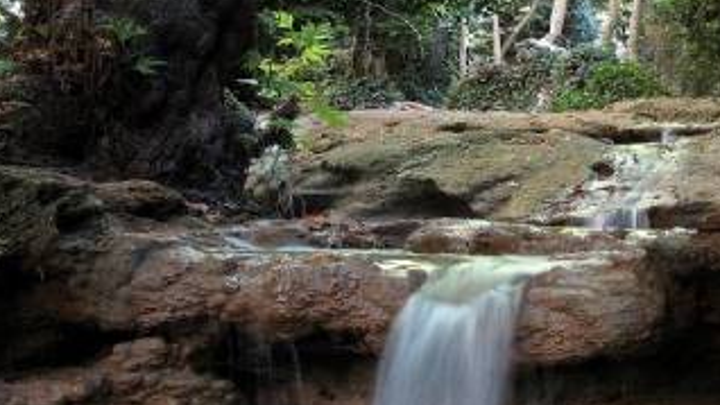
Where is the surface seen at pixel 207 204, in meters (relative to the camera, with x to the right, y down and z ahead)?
(-1.23, 0.02, 9.48)

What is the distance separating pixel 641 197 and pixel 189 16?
408cm

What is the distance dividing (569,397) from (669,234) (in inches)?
41.5

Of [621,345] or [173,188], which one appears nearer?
[621,345]

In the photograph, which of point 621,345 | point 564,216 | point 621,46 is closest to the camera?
point 621,345

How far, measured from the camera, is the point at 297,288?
255 inches

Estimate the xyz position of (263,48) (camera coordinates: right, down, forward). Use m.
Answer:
(-1.03, -1.65, 12.62)

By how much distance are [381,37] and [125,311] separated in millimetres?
14979

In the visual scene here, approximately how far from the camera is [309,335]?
21.5 feet

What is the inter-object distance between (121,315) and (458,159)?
5469 millimetres

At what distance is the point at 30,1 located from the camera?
9304 millimetres

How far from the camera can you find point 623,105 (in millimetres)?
14825

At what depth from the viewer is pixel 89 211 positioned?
278 inches

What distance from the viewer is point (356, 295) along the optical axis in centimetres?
647

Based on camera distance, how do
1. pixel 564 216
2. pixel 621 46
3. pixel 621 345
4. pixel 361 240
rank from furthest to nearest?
pixel 621 46
pixel 564 216
pixel 361 240
pixel 621 345

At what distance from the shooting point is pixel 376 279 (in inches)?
256

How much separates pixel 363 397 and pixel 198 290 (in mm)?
1112

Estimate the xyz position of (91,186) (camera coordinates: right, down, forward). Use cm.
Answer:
(-172, -10, 758)

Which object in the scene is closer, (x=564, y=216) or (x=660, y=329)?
(x=660, y=329)

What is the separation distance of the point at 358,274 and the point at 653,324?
1637 mm

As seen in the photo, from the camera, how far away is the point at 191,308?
663 cm

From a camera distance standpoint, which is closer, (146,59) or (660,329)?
(660,329)

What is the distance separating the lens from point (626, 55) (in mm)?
31000
